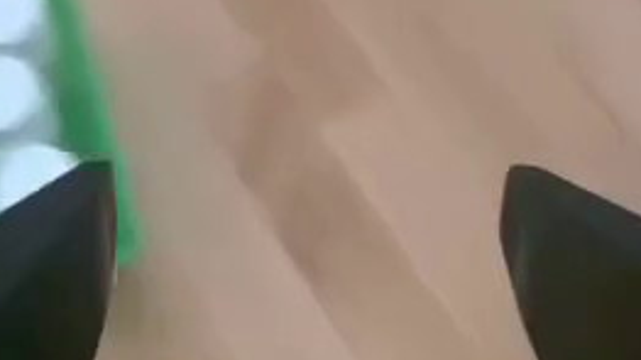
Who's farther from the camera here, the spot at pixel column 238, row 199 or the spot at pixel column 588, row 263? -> spot at pixel column 238, row 199
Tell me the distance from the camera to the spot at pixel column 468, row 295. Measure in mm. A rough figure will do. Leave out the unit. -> 390
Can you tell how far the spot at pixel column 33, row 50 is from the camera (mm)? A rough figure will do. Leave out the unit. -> 334
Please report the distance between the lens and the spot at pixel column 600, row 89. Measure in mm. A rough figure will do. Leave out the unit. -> 444
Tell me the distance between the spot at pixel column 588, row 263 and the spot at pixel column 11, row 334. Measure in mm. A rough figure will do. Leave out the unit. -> 58
